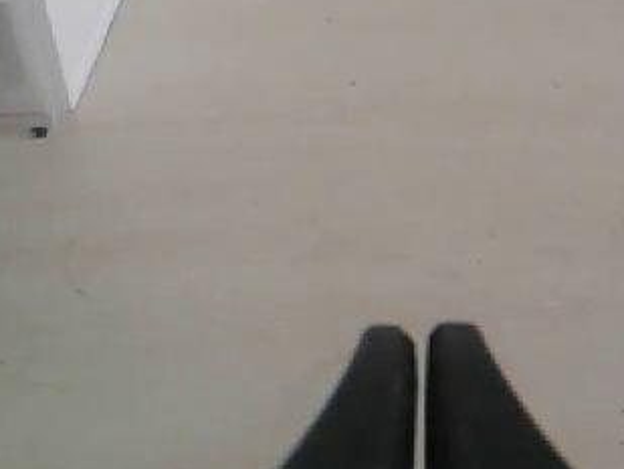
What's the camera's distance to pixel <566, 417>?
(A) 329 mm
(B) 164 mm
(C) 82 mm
A
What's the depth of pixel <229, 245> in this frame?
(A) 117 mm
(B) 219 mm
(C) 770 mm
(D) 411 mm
D
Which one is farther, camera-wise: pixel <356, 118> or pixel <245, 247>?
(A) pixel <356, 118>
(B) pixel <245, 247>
A
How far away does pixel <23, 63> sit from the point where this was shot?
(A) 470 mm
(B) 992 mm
A
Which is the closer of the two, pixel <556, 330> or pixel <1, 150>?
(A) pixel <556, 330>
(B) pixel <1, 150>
A
